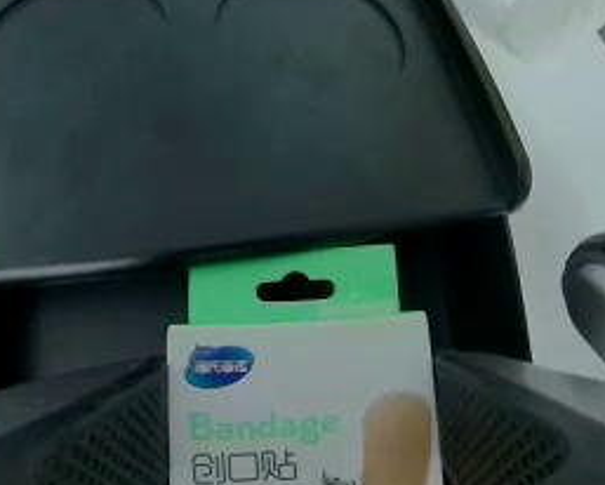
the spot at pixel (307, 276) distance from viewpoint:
4 inches
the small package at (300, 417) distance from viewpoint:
3 inches
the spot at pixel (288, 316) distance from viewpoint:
4 inches
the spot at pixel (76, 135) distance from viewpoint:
4 inches
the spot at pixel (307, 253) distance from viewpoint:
5 inches
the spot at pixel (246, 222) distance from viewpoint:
4 inches
